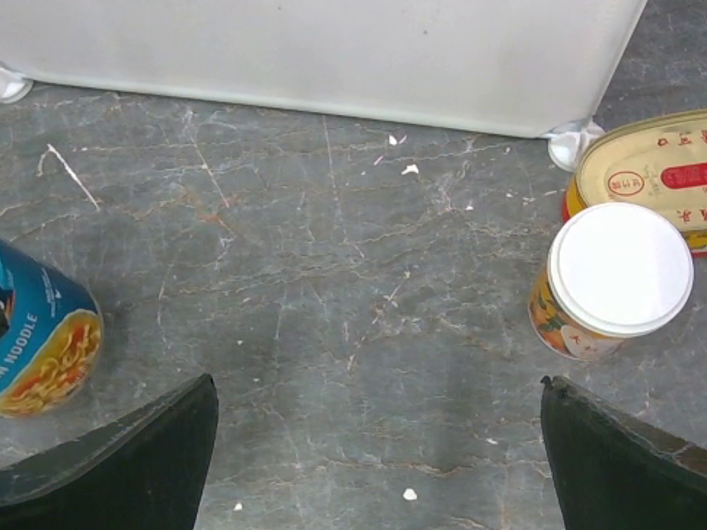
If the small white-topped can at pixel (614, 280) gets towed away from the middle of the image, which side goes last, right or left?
Left

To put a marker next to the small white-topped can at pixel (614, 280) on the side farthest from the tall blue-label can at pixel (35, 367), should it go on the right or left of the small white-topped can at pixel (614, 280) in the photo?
Right

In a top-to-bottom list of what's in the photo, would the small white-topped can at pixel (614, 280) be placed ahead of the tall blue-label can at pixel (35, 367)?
Yes

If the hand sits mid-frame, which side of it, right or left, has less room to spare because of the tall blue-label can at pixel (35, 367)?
Left

